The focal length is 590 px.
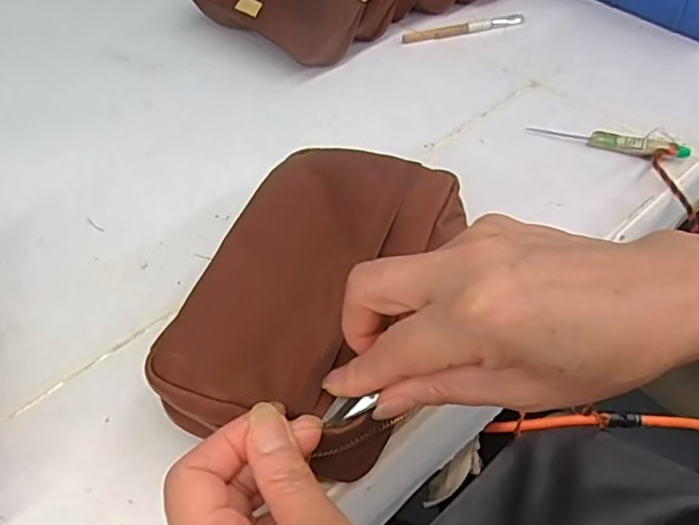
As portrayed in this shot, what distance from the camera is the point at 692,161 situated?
452 mm

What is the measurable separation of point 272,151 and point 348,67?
0.144 metres

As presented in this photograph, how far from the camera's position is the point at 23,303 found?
0.388 meters

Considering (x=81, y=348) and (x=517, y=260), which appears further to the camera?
(x=81, y=348)

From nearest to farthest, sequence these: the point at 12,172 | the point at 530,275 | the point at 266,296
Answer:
the point at 530,275
the point at 266,296
the point at 12,172

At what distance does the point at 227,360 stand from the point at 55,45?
532 mm

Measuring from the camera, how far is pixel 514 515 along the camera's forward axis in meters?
0.475

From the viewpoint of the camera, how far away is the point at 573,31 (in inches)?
23.58

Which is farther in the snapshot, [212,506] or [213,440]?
[213,440]

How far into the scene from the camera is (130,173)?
0.487 metres

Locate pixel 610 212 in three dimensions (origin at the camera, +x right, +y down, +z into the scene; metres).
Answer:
(0.185, -0.036, 0.418)

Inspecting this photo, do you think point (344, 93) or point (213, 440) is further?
point (344, 93)

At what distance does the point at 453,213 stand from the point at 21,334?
0.910ft

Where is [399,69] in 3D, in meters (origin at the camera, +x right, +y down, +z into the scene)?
(0.047, -0.180, 0.553)

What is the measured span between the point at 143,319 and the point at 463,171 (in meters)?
0.257

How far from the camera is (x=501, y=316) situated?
7.61 inches

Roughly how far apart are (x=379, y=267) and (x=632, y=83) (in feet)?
1.353

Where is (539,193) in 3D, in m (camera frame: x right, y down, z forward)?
(0.140, -0.051, 0.437)

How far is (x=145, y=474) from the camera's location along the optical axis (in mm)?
307

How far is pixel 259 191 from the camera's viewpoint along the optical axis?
1.177 feet

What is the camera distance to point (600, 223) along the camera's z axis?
1.358ft

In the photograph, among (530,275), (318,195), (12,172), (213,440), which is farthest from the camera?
(12,172)

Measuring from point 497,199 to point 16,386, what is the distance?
0.339m
